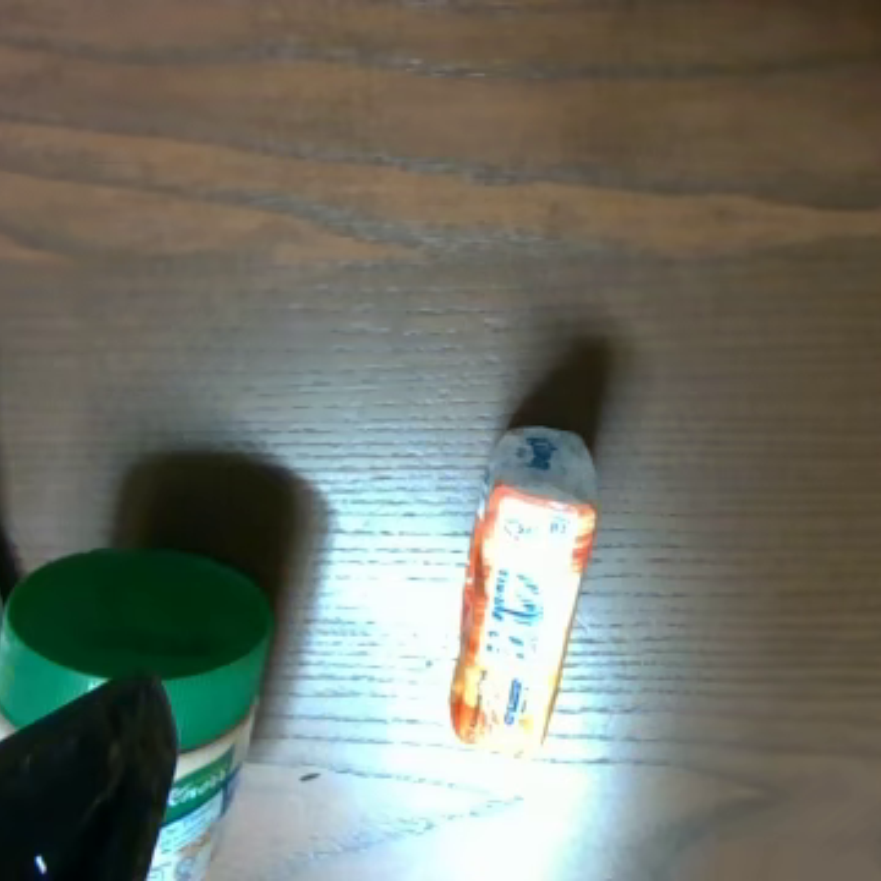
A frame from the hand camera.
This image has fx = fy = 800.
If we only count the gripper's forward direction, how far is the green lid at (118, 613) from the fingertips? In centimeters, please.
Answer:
9.8
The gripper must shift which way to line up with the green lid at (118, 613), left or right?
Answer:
left
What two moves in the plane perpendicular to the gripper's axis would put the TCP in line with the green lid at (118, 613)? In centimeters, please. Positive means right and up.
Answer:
-11.6, -5.8
